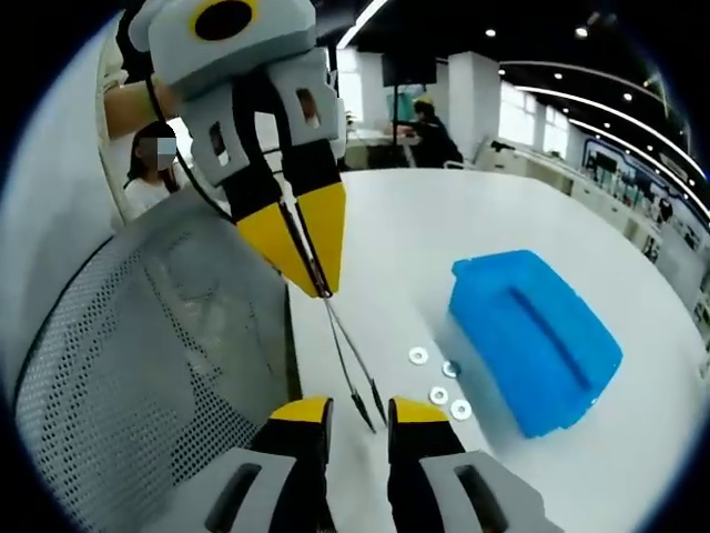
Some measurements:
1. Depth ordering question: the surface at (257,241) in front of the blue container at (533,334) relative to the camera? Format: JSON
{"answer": true}
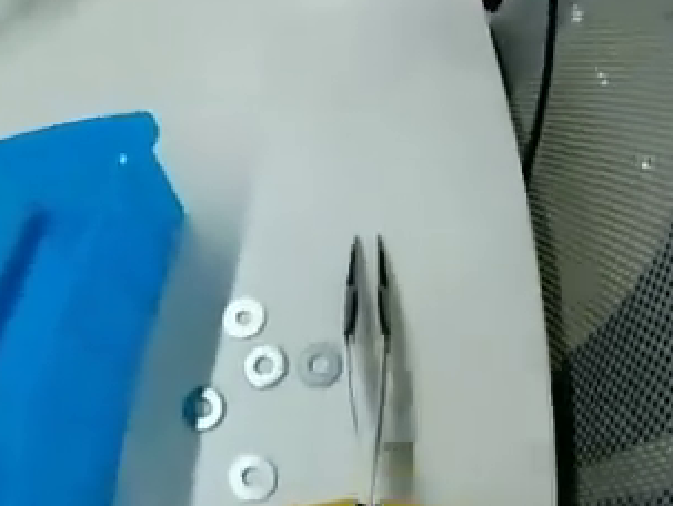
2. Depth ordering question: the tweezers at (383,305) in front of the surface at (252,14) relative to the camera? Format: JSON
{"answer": true}
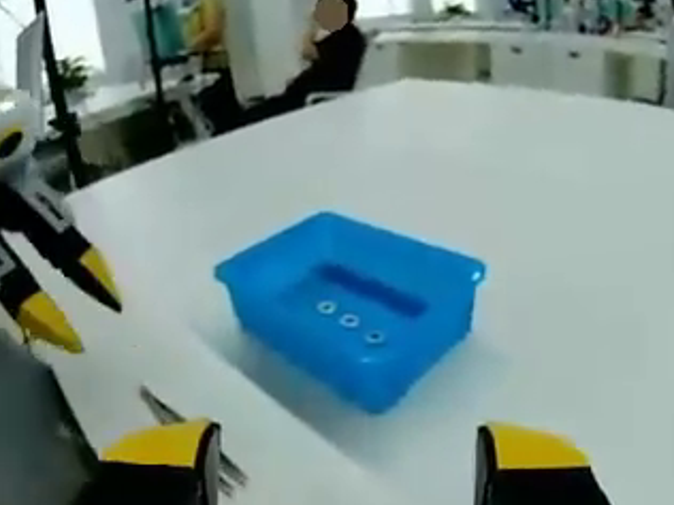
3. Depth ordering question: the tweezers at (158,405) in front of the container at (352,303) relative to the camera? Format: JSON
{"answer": true}
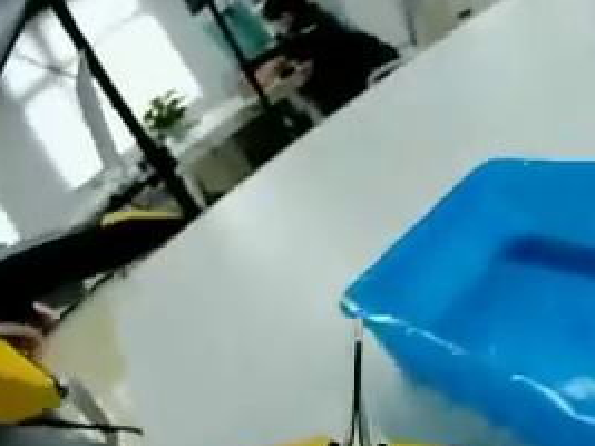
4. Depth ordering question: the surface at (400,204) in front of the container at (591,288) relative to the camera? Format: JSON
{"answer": false}
